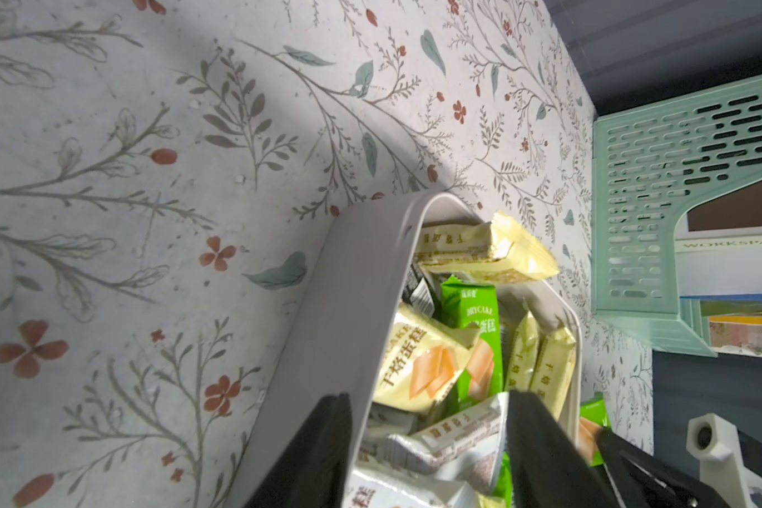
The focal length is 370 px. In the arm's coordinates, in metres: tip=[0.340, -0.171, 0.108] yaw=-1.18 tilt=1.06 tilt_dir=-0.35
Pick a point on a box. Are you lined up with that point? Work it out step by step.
Box: at (333, 349)
Where the gripper would land if it went straight down: (252, 370)
Gap right in the picture: about 0.014 m
Gap up in the picture: about 0.008 m
Picture right, in the arm's axes = (cos(yaw), sin(yaw)) = (cos(-1.18), sin(-1.18)) = (0.381, -0.925)
Picture up, in the arm's axes = (-sin(yaw), cos(yaw)) = (0.925, 0.381)
Move = gap right * picture right + gap up * picture up = 0.014 * (0.381, -0.925) + 0.008 * (0.925, 0.381) = (0.013, -0.010) m
New position = tip + move = (0.340, -0.171) + (0.013, -0.010) = (0.353, -0.181) m
Length of the move = sqrt(0.013^2 + (-0.010)^2) = 0.016 m
Lined up (within 0.02 m)? 0.016 < 0.02, so yes
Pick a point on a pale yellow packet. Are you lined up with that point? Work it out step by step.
Pale yellow packet: at (430, 349)
Where the gripper would land if it went straight down: (252, 370)
Gap right in the picture: about 0.066 m
Gap up in the picture: about 0.004 m
Picture right, in the arm's axes = (cos(yaw), sin(yaw)) = (cos(-1.18), sin(-1.18)) = (0.381, -0.925)
Picture up, in the arm's axes = (-sin(yaw), cos(yaw)) = (0.925, 0.381)
Move = gap right * picture right + gap up * picture up = 0.066 * (0.381, -0.925) + 0.004 * (0.925, 0.381) = (0.029, -0.060) m
New position = tip + move = (0.340, -0.171) + (0.029, -0.060) = (0.369, -0.231) m
Length of the move = sqrt(0.029^2 + (-0.060)^2) = 0.067 m
Lined up (within 0.02 m)? 0.067 >= 0.02, so no
